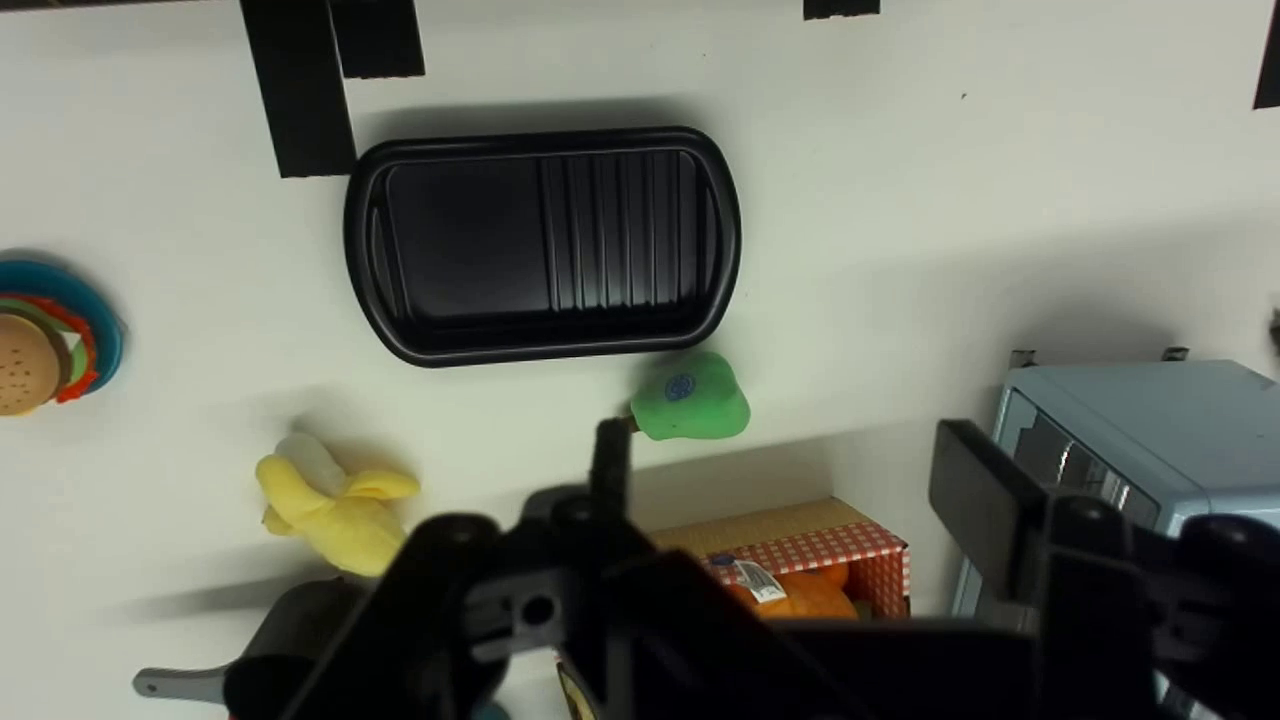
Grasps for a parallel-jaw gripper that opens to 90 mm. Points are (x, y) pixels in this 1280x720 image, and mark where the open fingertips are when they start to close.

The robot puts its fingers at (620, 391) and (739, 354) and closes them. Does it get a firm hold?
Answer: No

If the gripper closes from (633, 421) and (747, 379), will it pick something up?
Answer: Yes

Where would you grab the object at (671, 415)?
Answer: [[633, 422], [748, 381]]

